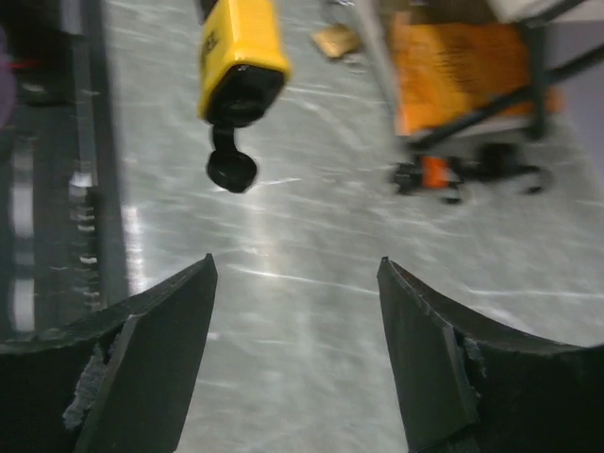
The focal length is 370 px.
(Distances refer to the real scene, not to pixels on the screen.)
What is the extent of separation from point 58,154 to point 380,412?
0.482m

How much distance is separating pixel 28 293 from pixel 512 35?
28.53 inches

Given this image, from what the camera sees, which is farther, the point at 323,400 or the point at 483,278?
the point at 483,278

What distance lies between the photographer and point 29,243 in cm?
40.0

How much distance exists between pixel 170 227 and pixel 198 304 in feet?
1.086

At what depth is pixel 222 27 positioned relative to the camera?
14.0cm

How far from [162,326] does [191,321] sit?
0.024m

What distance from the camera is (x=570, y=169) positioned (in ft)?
1.925

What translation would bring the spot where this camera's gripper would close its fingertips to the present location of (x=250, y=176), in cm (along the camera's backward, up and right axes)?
(-0.8, 3.9, -1.9)

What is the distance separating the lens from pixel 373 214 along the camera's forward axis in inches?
19.42

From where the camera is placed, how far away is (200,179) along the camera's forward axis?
467 millimetres

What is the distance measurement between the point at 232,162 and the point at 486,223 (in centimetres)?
46.3

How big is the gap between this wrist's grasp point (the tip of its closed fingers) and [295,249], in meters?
0.308

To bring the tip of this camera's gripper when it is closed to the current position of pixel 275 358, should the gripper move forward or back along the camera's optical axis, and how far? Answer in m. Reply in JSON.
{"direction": "forward", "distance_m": 0.258}

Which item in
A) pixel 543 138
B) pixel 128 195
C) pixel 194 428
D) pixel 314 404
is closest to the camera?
pixel 194 428

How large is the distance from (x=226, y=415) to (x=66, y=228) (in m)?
0.271

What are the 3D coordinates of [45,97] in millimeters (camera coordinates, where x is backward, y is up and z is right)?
(-462, 160, -331)

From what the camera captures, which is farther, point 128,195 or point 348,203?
point 348,203

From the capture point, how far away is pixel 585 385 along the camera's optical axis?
4.3cm

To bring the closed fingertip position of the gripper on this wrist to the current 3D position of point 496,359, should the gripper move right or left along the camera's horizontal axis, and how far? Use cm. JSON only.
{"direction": "right", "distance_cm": 3.5}

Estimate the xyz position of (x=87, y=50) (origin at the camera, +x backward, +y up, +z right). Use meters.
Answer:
(-0.507, 0.241, -0.306)

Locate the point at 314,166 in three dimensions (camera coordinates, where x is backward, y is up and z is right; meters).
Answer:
(-0.503, 0.078, 0.008)

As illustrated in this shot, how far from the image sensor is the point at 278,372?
40.3 cm

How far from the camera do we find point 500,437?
62 millimetres

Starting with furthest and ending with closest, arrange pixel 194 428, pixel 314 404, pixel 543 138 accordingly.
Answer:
pixel 543 138 → pixel 314 404 → pixel 194 428

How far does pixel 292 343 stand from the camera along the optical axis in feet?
1.364

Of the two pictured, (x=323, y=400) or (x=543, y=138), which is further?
(x=543, y=138)
